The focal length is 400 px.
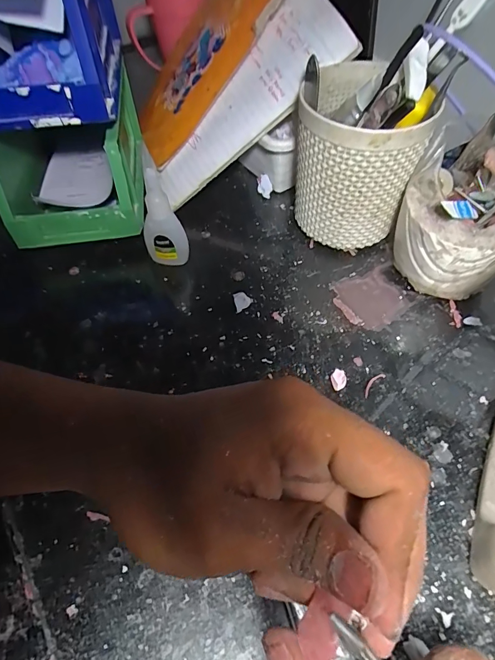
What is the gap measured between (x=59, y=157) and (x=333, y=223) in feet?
0.857

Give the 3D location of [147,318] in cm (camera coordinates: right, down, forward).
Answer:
(-7.8, -0.9, 30.8)

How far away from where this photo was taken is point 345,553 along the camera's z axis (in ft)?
0.422

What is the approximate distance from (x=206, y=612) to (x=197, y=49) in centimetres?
44.1

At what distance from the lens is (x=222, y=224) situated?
0.369 meters

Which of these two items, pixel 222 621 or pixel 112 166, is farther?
pixel 112 166

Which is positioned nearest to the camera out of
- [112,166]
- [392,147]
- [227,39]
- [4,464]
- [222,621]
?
[4,464]

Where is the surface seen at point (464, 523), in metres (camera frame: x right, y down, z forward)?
(0.122, 0.109, 0.225)

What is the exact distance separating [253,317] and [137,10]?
413 millimetres

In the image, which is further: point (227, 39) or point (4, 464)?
point (227, 39)

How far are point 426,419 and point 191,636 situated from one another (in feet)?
0.602

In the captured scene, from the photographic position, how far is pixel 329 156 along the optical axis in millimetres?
275

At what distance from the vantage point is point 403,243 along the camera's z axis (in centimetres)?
30.2

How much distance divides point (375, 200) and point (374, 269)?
59mm

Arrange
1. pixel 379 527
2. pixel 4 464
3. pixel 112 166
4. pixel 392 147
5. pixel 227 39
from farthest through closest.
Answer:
pixel 227 39
pixel 112 166
pixel 392 147
pixel 4 464
pixel 379 527

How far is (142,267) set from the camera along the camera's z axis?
344mm

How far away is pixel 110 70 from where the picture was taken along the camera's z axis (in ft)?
1.085

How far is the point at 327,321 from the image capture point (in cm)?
30.4

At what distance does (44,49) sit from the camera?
28.9 centimetres

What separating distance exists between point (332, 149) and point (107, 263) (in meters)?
0.203

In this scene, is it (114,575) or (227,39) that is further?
(227,39)

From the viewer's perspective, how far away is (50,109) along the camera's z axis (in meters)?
0.268

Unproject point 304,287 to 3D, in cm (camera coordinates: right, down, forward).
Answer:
(4.6, -3.5, 32.5)
